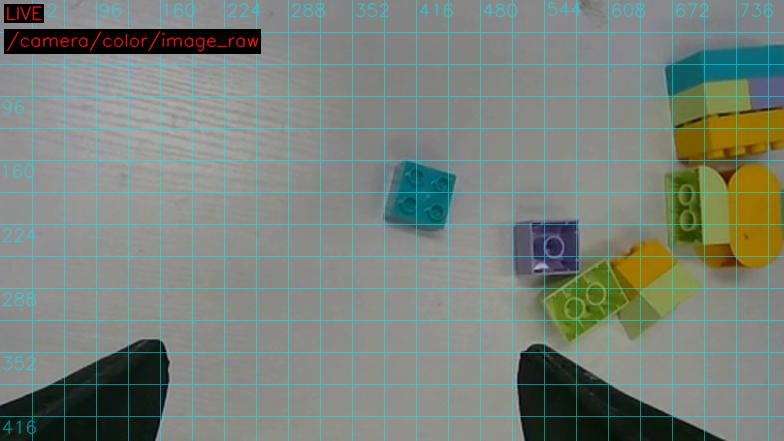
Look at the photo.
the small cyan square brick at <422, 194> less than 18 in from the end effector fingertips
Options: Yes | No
Yes
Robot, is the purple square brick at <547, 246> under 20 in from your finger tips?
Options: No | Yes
Yes
